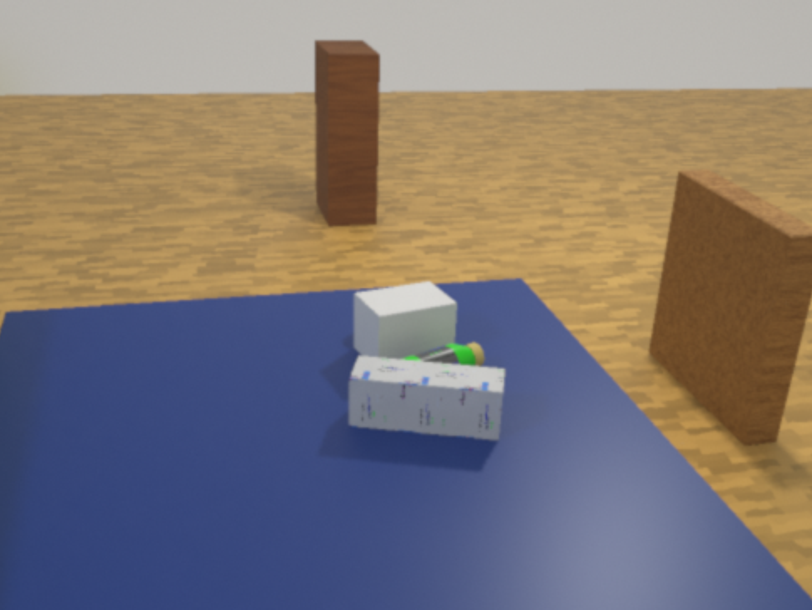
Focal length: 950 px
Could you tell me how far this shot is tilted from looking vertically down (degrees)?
66

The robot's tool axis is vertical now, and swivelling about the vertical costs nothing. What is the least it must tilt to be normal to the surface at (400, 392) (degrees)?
89

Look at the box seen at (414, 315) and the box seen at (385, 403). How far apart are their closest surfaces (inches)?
2.9

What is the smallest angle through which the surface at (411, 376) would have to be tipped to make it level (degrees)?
2

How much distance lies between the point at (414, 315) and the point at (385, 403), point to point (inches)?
6.2

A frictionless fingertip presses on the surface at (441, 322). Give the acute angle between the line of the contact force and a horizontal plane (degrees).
0

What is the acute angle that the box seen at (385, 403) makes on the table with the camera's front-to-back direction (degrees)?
83

